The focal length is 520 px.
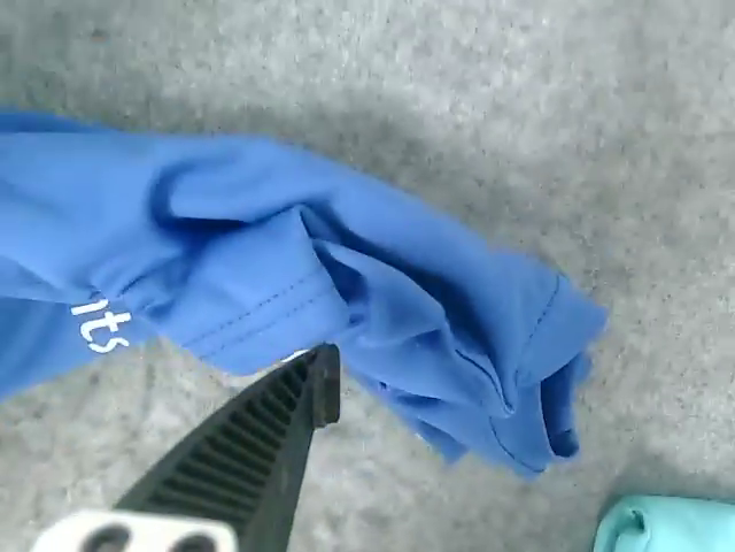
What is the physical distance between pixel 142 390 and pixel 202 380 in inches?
0.97

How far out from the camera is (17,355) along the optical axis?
0.619 ft

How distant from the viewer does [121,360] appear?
21.3 cm

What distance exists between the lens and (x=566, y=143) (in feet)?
0.703

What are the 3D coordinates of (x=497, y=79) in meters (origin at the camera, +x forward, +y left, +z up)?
(0.207, -0.048, 0.078)

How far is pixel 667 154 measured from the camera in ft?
0.718

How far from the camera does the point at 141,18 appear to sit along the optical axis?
192mm

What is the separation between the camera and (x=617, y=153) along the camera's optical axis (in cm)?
21.7

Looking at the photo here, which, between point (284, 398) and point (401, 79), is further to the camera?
point (401, 79)

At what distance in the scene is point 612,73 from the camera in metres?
0.211

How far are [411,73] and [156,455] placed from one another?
19.0cm

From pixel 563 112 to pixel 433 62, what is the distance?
5.7 cm

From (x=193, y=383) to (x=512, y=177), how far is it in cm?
15.8

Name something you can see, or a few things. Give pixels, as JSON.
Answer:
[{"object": "blue shirt", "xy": [346, 265]}]

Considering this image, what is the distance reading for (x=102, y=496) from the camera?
22.2cm

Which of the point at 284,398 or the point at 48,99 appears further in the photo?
the point at 48,99

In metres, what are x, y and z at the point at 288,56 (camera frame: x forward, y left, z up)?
(0.199, 0.034, 0.084)

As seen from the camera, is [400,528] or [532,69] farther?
[400,528]
